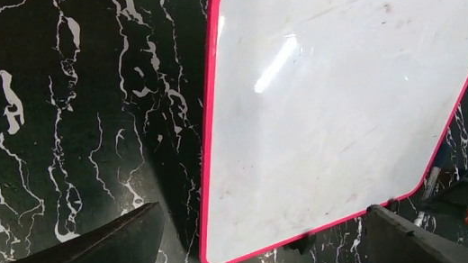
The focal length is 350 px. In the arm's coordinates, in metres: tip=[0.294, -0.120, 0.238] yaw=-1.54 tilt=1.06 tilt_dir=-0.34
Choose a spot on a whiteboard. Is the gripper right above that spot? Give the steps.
Whiteboard: pixel (339, 72)
Spot straight below the gripper: (135, 197)
Gap right in the image ~ 0.133 m
Gap up in the image ~ 0.111 m
Image right, in the arm's axes = (cos(yaw), sin(yaw)) = (cos(-1.54), sin(-1.54)) = (0.031, -1.000)
Image up, in the arm's axes = (-sin(yaw), cos(yaw)) = (1.000, 0.031)
Move = gap right * image right + gap up * image up = 0.133 * (0.031, -1.000) + 0.111 * (1.000, 0.031) = (0.115, -0.130) m
New position = tip + move = (0.294, -0.120) + (0.115, -0.130) = (0.409, -0.250) m
Distance to move = sqrt(0.115**2 + (-0.130)**2) = 0.174 m
Lined up (within 0.02 m)? 0.174 >= 0.02, so no
